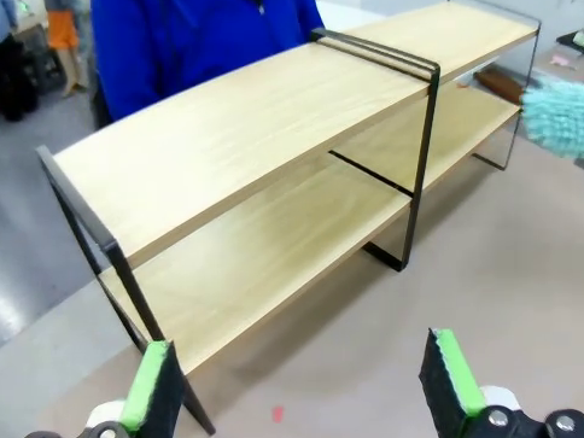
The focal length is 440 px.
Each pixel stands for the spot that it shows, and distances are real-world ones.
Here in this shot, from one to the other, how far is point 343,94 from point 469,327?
40.6 cm

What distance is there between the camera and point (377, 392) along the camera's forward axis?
0.560 m

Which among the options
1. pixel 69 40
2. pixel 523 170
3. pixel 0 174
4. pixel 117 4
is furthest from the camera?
pixel 69 40

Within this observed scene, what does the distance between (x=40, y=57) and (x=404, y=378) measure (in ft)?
12.258

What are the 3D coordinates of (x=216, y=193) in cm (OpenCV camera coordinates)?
(-6.2, -2.1, 35.7)

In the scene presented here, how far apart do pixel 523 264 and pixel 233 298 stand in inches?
20.71

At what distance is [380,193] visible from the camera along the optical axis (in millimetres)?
623

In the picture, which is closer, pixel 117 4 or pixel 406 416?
pixel 406 416

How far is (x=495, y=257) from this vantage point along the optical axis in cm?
72.6

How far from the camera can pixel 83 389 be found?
56.1cm

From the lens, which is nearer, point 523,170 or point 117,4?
point 117,4

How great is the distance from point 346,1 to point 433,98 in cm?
279.3

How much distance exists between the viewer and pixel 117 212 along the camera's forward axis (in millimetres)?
346

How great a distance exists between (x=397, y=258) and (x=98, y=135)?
1.703ft

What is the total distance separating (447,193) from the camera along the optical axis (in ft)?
2.812

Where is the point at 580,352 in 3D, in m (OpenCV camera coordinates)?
(0.460, 0.209, 0.568)

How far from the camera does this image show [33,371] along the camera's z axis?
130.4 cm

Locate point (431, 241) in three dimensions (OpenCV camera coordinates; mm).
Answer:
(251, 40, 762)

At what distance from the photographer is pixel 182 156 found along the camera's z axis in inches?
15.68

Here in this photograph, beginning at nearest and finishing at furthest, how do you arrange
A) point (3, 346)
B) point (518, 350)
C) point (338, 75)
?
1. point (338, 75)
2. point (518, 350)
3. point (3, 346)

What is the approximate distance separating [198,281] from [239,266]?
5.4 cm

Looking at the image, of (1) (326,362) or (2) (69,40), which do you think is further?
(2) (69,40)

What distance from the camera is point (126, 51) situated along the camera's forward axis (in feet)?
2.238
